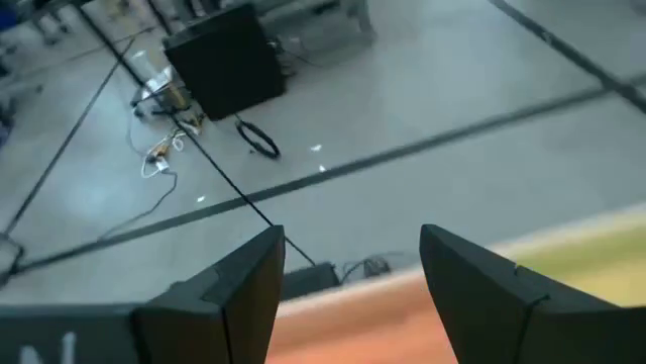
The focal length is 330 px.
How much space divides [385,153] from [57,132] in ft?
10.314

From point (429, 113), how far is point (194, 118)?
1.640 meters

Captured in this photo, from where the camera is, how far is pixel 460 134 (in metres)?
1.640

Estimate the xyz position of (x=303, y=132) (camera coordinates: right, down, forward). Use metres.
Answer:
(-0.138, -0.319, 2.003)

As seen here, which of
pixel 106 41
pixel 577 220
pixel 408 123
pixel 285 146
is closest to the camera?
pixel 577 220

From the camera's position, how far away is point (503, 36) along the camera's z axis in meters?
2.085

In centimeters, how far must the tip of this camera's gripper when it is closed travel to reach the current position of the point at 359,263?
124.6

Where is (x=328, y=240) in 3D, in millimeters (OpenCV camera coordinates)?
(12, 244, 1453)

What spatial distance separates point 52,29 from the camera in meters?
4.884

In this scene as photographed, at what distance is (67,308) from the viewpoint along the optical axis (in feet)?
0.117

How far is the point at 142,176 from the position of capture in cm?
220.4

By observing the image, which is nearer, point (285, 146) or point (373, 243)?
point (373, 243)

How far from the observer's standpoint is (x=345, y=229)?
4.806ft

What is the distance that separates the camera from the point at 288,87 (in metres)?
2.389

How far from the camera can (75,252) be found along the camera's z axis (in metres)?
1.906

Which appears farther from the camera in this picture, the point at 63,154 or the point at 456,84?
the point at 63,154

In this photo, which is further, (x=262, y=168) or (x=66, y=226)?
(x=66, y=226)

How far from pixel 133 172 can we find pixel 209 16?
3.817 feet

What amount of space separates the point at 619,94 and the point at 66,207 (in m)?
3.298

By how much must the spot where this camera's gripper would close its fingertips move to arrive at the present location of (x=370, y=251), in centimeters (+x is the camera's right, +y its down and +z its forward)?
(17.7, 25.4, 124.5)

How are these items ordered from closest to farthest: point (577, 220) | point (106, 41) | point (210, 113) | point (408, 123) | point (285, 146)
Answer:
point (577, 220) → point (408, 123) → point (285, 146) → point (210, 113) → point (106, 41)

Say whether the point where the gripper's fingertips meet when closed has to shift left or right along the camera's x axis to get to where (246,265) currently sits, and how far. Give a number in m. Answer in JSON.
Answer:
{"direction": "left", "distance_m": 0.028}

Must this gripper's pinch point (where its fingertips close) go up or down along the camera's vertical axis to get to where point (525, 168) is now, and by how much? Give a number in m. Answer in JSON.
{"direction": "up", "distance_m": 0.092}

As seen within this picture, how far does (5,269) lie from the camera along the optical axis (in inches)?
77.21

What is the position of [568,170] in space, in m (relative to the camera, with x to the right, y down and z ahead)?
(1.006, -0.061, 1.340)

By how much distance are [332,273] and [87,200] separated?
2209 millimetres

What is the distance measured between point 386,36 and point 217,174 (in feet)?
5.311
